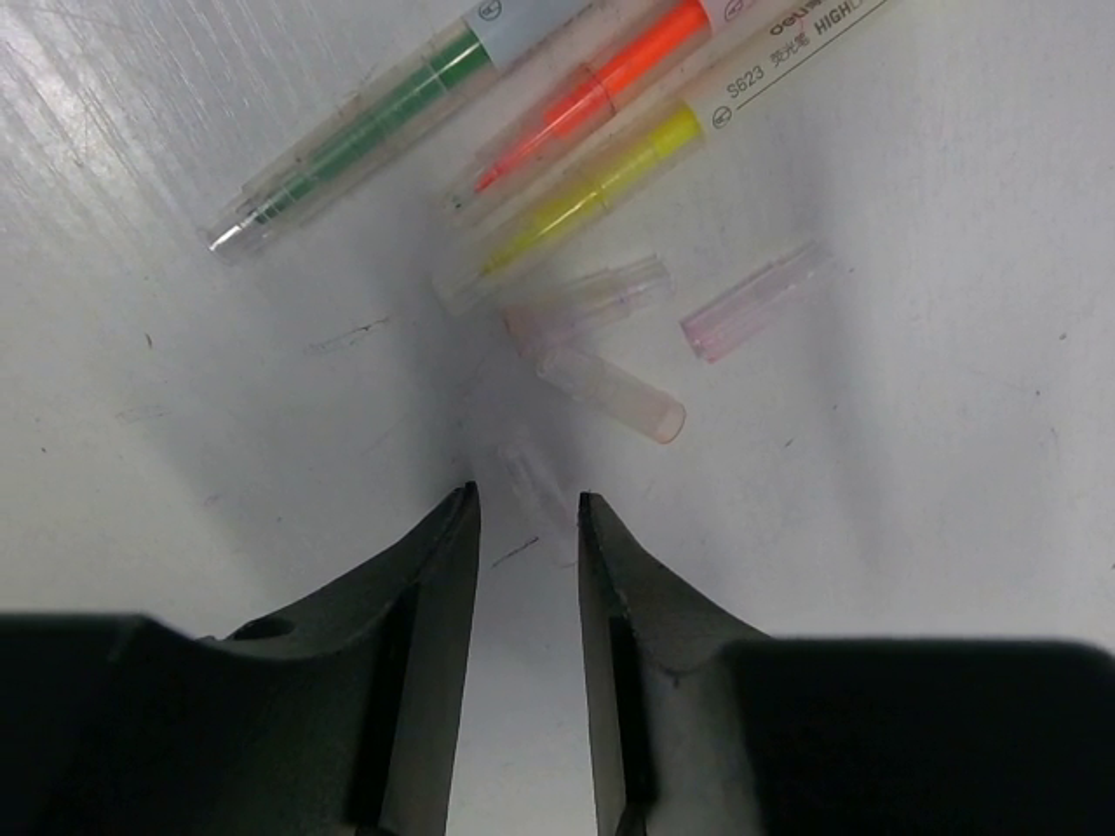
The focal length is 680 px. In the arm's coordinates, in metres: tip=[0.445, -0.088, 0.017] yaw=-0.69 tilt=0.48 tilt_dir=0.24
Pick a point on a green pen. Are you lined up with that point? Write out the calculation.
Green pen: at (380, 122)
Where the gripper would land: (521, 489)
Offset right in the picture ≈ -0.023 m
Offset up in the picture ≈ 0.076 m
Picture right, in the arm's axes = (cos(yaw), sin(yaw)) = (cos(-0.69), sin(-0.69)) = (0.771, -0.637)
Picture up, in the arm's axes = (-sin(yaw), cos(yaw)) = (0.637, 0.771)
Move = offset right * picture right + offset up * picture up = -0.023 * (0.771, -0.637) + 0.076 * (0.637, 0.771) = (0.031, 0.073) m
New position = tip + move = (0.445, -0.088) + (0.031, 0.073) = (0.476, -0.015) m
Length of the move = sqrt(0.031^2 + 0.073^2) = 0.079 m
Lined up (within 0.02 m)? 0.079 >= 0.02, so no
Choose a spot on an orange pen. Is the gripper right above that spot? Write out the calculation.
Orange pen: at (680, 26)
Where the gripper would land: (521, 489)
Offset right in the picture ≈ 0.026 m
Offset up in the picture ≈ 0.091 m
Picture right, in the arm's axes = (cos(yaw), sin(yaw)) = (cos(-0.69), sin(-0.69)) = (0.771, -0.637)
Picture up, in the arm's axes = (-sin(yaw), cos(yaw)) = (0.637, 0.771)
Move = offset right * picture right + offset up * picture up = 0.026 * (0.771, -0.637) + 0.091 * (0.637, 0.771) = (0.078, 0.054) m
New position = tip + move = (0.445, -0.088) + (0.078, 0.054) = (0.523, -0.034) m
Length of the move = sqrt(0.078^2 + 0.054^2) = 0.095 m
Lined up (within 0.02 m)? 0.095 >= 0.02, so no
